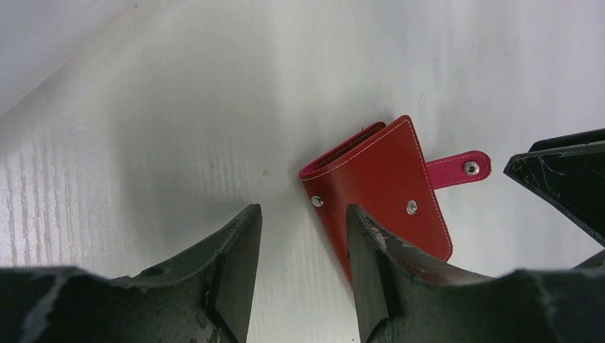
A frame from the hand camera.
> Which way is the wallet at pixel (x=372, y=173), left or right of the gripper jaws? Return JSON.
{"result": "right"}
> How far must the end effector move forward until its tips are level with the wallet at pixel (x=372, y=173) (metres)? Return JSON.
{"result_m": 0.027}
